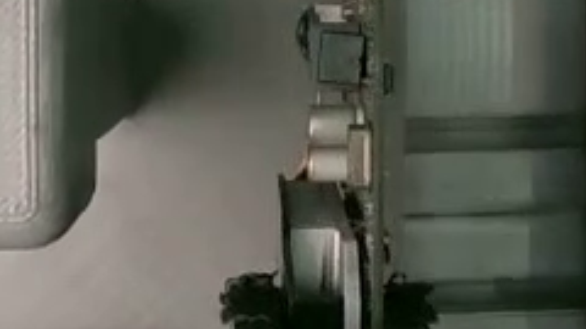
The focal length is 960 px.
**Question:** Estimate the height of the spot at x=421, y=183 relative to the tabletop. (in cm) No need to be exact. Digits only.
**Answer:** 0

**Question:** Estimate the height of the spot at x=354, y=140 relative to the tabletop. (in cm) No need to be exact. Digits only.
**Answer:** 8

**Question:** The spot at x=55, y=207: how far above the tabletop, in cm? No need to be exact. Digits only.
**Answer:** 14

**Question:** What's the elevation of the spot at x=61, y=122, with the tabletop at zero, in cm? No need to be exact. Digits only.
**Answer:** 14

